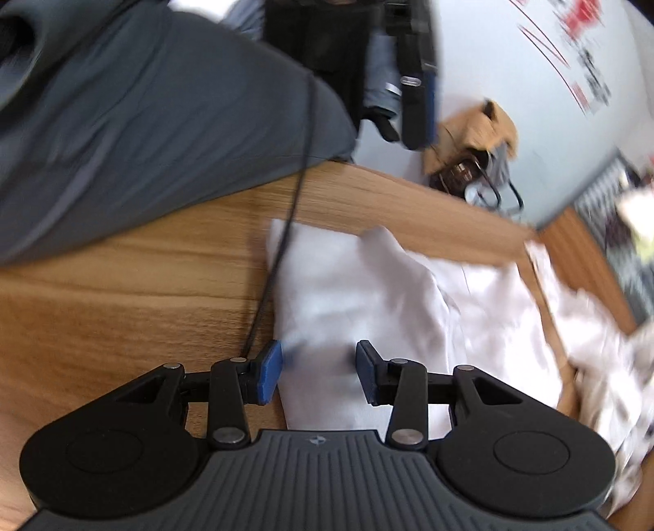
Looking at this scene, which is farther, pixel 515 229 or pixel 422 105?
pixel 515 229

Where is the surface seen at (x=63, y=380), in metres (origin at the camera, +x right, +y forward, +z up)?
(-0.156, 0.132, -0.066)

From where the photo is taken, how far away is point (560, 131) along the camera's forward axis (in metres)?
1.627

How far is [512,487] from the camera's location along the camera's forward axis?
0.118 ft

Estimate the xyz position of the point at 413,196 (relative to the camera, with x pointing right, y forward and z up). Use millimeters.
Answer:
(142, 427, 115)

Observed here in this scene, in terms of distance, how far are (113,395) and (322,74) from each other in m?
1.139

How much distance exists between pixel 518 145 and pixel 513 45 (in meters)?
0.819

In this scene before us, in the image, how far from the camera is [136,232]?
0.695ft

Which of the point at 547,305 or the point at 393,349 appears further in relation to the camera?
the point at 547,305

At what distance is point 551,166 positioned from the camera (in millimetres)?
1957

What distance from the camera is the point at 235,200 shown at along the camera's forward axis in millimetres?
276

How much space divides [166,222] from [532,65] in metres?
2.108

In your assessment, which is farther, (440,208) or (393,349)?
(440,208)

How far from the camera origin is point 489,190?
151.8cm

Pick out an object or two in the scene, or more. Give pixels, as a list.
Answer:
- garment [368,294]
- black cable [282,245]

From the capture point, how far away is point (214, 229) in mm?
246

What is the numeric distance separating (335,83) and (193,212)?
974mm

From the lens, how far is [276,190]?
304 millimetres
